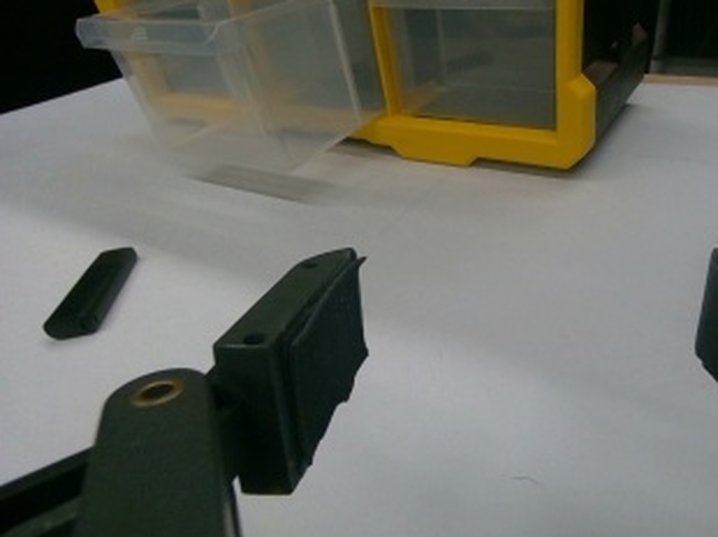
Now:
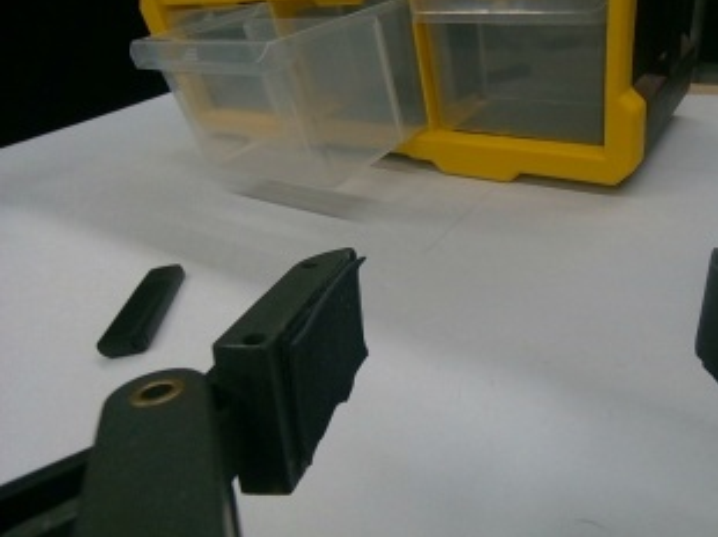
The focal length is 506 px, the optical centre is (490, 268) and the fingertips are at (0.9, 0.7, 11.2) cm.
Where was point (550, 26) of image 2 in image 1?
[508, 13]
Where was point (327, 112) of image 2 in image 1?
[284, 96]
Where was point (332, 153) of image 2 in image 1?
[289, 138]
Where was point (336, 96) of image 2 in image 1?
[294, 80]
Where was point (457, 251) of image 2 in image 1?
[413, 232]
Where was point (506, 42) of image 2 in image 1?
[468, 31]
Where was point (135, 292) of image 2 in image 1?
[85, 274]
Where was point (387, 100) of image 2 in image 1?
[345, 85]
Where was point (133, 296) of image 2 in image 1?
[82, 278]
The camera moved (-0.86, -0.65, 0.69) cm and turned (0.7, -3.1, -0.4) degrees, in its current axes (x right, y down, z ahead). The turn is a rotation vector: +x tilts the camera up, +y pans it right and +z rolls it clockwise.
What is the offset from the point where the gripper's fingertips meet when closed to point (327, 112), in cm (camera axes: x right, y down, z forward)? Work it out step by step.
Same point in image 1: (284, 96)
Lens distortion: small, but the shift is too small to rely on once the turn is undone
Depth by eye ~ 26.2 cm
Right of the camera = (x - centre x) * depth / focal length = (327 - 490) * 26.2 / 506 = -8.4 cm
Down from the camera = (y - centre y) * depth / focal length = (112 - 268) * 26.2 / 506 = -8.1 cm
Offset = (right, down, depth) - fingertips = (-8.4, -8.1, 26.2) - (0.9, 0.7, 11.2) = (-9.3, -8.8, 15.0) cm
Is that point where the fingertips would close? no
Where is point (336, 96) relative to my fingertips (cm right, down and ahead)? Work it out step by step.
Same point in image 1: (294, 80)
Lens distortion: small, but the shift is too small to rely on once the turn is undone
Depth by eye ~ 26.4 cm
Right of the camera = (x - centre x) * depth / focal length = (336 - 490) * 26.4 / 506 = -8.0 cm
Down from the camera = (y - centre y) * depth / focal length = (96 - 268) * 26.4 / 506 = -9.0 cm
Offset = (right, down, depth) - fingertips = (-8.0, -9.0, 26.4) - (0.9, 0.7, 11.2) = (-8.9, -9.7, 15.2) cm
Is that point where the fingertips would close? no
